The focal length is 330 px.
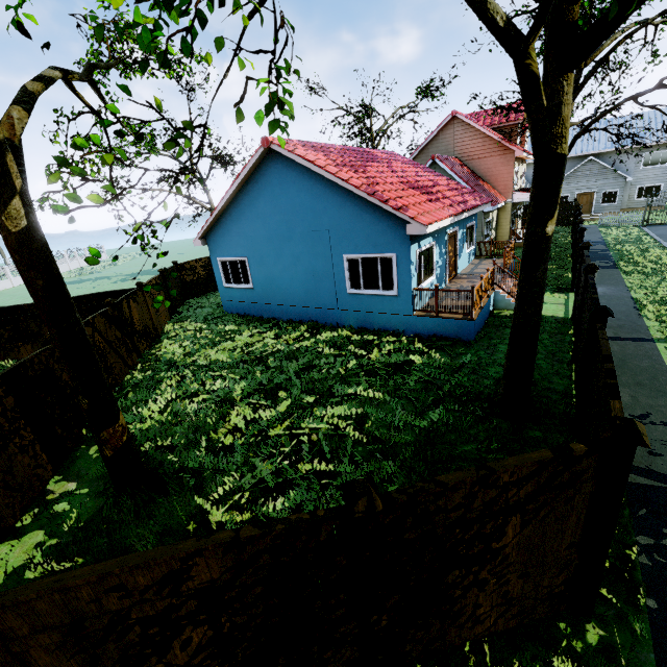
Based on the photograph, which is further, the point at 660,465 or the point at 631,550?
the point at 660,465

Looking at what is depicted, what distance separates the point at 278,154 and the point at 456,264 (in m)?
9.09

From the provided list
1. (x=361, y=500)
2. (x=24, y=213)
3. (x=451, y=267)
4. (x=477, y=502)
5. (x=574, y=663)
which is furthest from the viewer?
(x=451, y=267)

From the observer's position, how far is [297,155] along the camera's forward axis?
1162 cm

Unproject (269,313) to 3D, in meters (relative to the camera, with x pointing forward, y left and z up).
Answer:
(15.23, 2.93, 0.93)

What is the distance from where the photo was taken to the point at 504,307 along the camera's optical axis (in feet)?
42.7

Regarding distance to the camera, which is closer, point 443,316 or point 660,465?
point 660,465

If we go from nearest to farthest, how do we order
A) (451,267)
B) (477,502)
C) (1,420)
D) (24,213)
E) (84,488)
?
(477,502) → (24,213) → (1,420) → (84,488) → (451,267)

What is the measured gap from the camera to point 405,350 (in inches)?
445

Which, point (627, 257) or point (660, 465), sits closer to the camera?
point (660, 465)

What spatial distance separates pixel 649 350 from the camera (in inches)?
360

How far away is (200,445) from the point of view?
23.7 ft

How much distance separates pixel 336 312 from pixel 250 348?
11.7ft

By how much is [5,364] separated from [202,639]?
1619cm

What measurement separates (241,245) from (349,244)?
5500 millimetres

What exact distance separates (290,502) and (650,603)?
478 cm

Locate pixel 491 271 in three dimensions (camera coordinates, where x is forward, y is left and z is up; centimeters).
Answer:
(1241, -588, 231)

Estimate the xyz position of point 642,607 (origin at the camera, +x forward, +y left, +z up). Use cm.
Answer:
(392, -364, -322)

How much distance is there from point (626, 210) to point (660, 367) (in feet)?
125

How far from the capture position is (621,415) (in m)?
3.34

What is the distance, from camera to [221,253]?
15508 mm

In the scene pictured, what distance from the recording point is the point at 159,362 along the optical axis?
11.7m

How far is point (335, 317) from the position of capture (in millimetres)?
13250
